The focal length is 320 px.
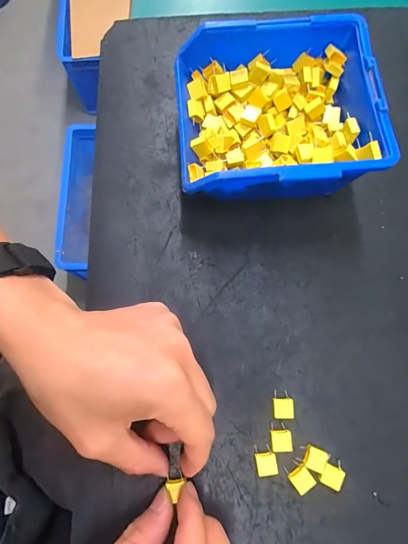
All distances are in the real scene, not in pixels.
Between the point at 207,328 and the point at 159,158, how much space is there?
5.82 inches

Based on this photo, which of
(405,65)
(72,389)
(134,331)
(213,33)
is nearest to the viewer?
(72,389)

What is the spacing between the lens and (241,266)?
0.820 feet

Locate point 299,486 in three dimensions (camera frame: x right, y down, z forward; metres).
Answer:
(0.062, 0.139, 0.212)

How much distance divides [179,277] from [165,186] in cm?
7.7

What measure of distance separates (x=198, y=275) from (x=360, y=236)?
0.132 metres

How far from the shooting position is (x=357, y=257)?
0.254m

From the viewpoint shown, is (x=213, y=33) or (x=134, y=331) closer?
(x=134, y=331)

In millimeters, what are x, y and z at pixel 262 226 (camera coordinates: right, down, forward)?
(47, -36, 259)

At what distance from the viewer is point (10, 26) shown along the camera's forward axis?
1.227 m

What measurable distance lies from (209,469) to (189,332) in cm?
9.1

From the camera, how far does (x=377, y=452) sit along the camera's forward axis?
0.727 feet

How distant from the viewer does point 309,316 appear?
0.243 m

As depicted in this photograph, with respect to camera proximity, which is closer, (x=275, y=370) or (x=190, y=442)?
(x=190, y=442)

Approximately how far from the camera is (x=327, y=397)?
22.9cm

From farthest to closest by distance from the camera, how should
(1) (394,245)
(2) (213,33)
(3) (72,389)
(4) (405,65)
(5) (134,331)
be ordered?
(4) (405,65), (1) (394,245), (2) (213,33), (5) (134,331), (3) (72,389)

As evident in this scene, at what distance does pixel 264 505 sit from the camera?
0.699ft

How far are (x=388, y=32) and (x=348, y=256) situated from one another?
224 millimetres

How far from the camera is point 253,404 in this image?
0.751 feet

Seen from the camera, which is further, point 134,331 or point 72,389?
point 134,331

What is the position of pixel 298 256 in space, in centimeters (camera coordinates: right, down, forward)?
(7.4, -1.2, 25.5)

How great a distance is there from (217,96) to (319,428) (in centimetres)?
25.4

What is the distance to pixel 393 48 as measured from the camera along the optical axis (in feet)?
1.000
